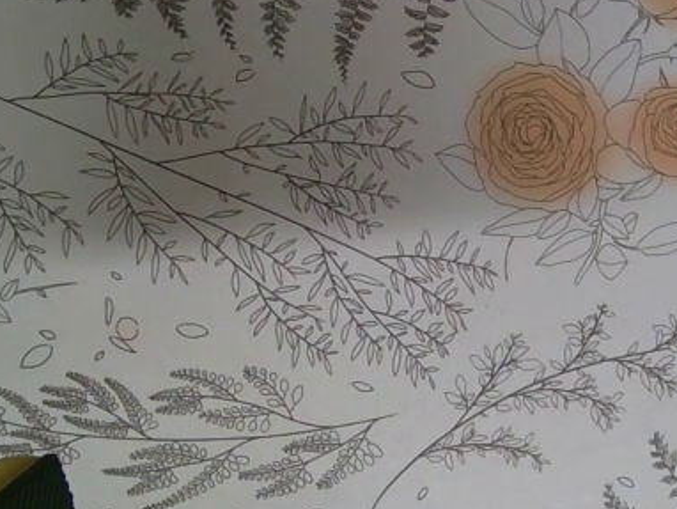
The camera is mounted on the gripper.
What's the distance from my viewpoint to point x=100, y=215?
roughly 184 mm
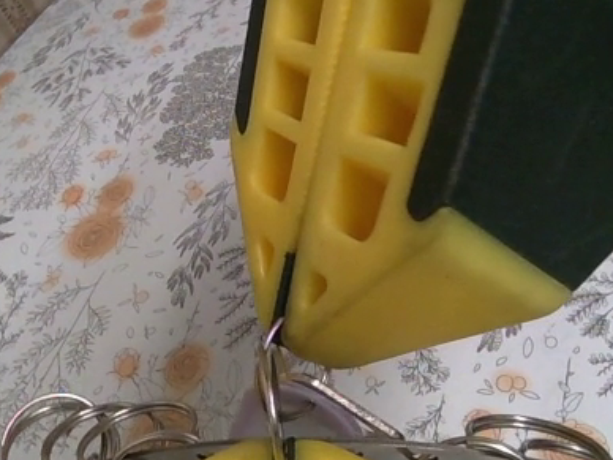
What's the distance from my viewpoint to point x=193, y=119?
roughly 497 mm
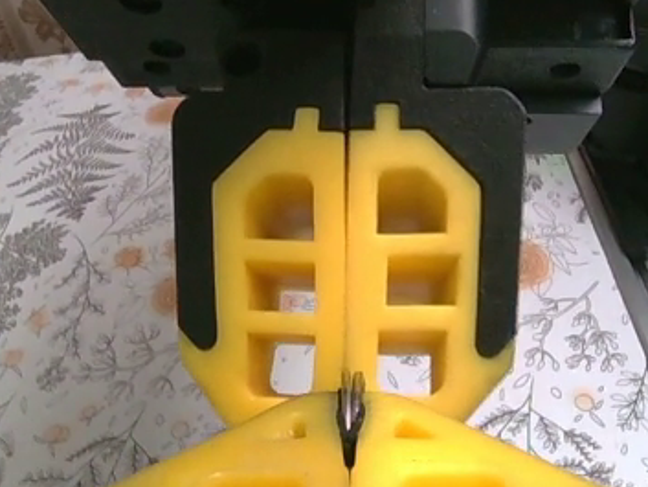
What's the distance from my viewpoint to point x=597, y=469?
roughly 329 mm
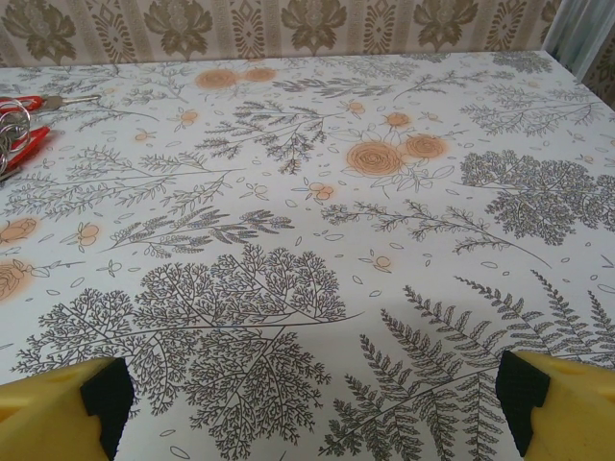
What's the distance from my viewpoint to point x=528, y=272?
roughly 203 mm
